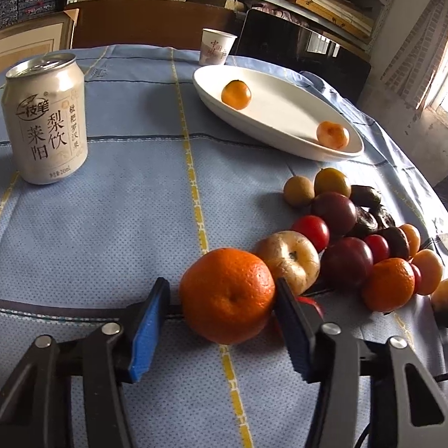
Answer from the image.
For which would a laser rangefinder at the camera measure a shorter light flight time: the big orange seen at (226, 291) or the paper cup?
The big orange.

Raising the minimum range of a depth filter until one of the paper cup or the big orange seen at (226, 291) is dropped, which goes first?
The big orange.

